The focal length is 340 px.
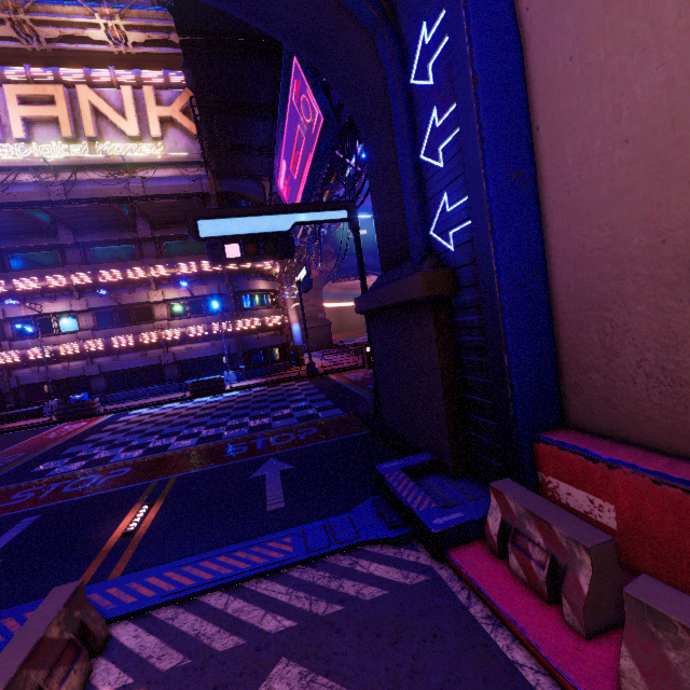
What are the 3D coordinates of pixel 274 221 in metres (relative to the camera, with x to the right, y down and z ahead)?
(-2.23, -3.89, 10.88)

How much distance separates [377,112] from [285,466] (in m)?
9.08

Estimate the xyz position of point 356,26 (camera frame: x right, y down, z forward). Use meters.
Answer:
(0.24, -6.81, 7.38)

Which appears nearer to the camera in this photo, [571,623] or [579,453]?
[571,623]

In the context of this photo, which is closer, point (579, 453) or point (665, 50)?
point (665, 50)

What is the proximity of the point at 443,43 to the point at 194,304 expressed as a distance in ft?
83.4

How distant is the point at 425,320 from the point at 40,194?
3007 centimetres

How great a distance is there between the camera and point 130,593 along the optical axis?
4.92 m

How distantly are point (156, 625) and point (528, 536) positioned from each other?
4719 mm

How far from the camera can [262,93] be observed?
17.9 metres

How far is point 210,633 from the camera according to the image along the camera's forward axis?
4137mm

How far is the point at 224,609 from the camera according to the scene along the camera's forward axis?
447 centimetres

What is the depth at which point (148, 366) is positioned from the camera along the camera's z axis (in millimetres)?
25969

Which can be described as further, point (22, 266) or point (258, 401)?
point (22, 266)

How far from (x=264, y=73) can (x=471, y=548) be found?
20.5 m

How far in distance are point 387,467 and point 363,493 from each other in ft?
2.31

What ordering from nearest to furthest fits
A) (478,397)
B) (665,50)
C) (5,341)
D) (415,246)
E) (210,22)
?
(665,50), (478,397), (415,246), (210,22), (5,341)

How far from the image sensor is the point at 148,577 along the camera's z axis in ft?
17.1

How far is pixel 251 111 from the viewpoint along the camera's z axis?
19.1m

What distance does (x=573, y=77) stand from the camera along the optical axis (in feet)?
14.0

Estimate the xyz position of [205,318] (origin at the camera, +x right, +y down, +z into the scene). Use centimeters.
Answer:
(-1077, -204, 2661)

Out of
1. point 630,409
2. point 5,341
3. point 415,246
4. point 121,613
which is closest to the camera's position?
point 630,409

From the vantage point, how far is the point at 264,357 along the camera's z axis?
28.8 metres
